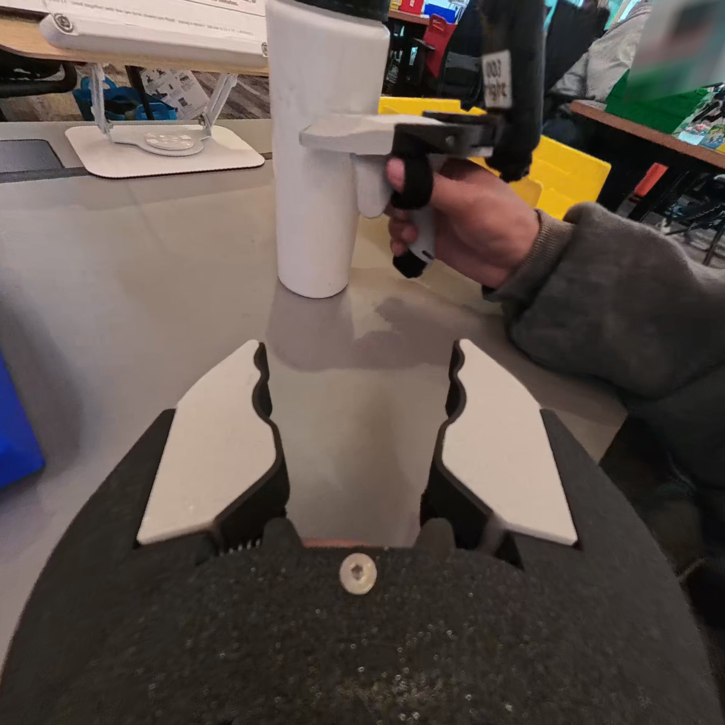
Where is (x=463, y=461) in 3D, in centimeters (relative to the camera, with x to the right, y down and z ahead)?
(2.4, 2.3, 7.2)

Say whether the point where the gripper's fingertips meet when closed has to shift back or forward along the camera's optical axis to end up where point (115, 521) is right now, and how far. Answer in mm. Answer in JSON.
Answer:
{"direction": "back", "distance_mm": 83}

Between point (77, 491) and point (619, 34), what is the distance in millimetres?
2411

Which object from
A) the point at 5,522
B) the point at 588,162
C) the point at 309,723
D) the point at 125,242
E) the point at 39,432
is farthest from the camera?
the point at 588,162

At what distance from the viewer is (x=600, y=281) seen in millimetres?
233

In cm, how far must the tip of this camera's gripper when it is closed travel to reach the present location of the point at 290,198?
15.0

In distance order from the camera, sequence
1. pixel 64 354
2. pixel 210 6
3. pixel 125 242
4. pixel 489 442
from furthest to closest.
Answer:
pixel 210 6 > pixel 125 242 > pixel 64 354 > pixel 489 442

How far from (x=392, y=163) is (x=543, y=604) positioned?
228 millimetres

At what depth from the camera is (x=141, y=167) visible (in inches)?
15.32

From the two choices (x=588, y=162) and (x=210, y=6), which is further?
(x=588, y=162)

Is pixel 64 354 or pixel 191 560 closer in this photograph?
pixel 191 560

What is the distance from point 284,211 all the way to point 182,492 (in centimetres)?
22.8

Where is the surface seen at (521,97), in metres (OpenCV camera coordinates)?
(0.109, -0.182, 0.209)

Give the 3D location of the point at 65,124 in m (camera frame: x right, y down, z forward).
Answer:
(-0.427, -0.343, 0.437)

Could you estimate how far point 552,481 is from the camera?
0.07 m

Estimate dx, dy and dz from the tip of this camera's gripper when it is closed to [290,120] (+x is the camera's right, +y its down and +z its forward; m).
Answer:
(-0.044, -0.141, 0.046)

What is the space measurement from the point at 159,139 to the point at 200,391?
52.6 centimetres

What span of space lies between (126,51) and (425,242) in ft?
1.13

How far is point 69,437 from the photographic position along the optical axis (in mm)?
182

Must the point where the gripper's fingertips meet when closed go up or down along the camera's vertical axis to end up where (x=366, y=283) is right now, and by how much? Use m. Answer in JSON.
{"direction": "up", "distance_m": 0.075}

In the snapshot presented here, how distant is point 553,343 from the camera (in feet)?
0.88

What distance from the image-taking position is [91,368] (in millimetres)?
212

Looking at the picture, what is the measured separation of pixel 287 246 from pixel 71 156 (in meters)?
0.37

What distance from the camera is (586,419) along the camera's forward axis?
26.1 centimetres

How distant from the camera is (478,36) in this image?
2205 millimetres

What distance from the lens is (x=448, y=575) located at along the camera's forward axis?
49 mm
